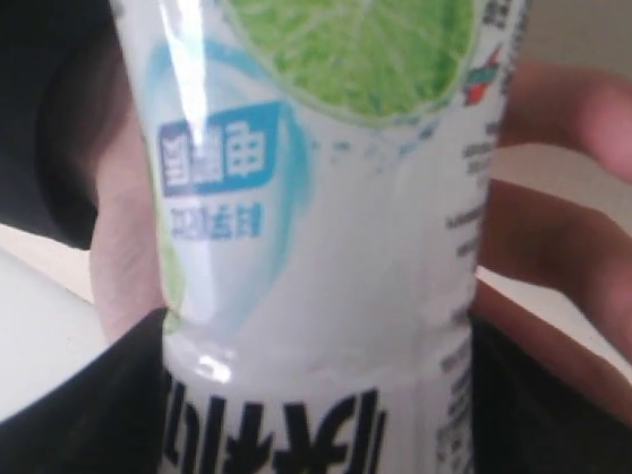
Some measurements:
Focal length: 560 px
- distance camera to the bottle at [331, 182] (m): 0.077
- the point at [479, 117] camera range (m): 0.082
- measured depth of the point at [105, 89] (m): 0.154
